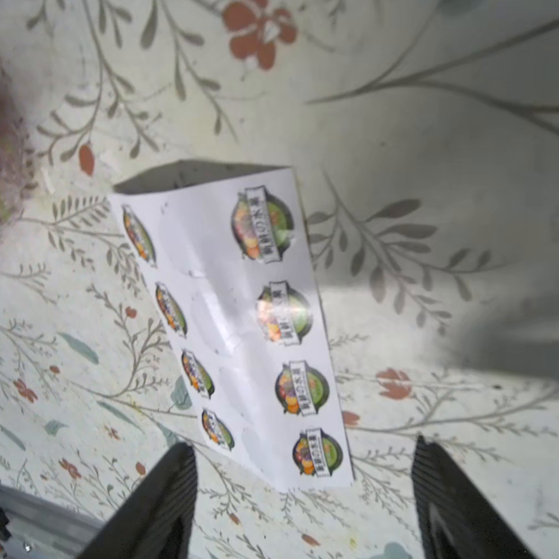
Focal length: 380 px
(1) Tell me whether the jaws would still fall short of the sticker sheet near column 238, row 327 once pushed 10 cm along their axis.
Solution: No.
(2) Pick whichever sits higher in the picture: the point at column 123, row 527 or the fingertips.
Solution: The fingertips.
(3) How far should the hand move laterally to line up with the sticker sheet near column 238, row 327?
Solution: 2.7 cm to the left.
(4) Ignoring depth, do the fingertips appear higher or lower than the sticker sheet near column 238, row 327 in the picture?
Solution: Lower.
